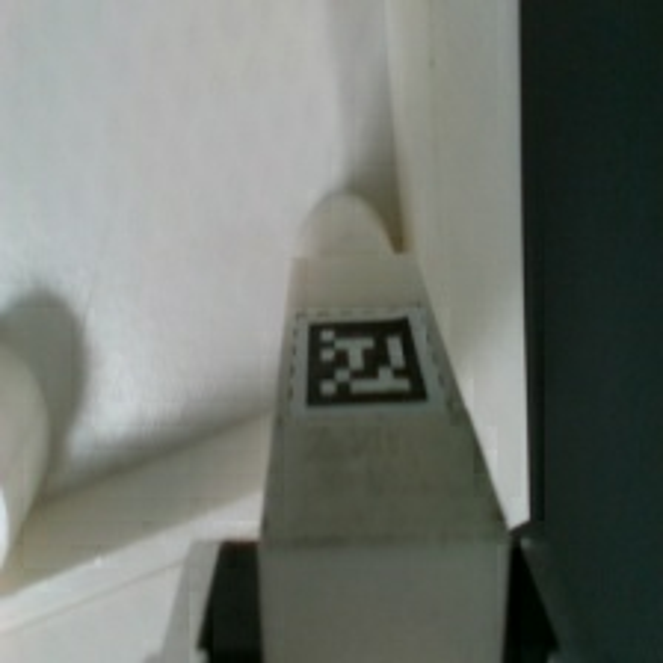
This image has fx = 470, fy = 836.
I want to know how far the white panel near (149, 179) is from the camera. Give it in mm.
137 mm
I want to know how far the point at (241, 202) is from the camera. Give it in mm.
140 mm
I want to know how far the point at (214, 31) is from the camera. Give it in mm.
130 mm
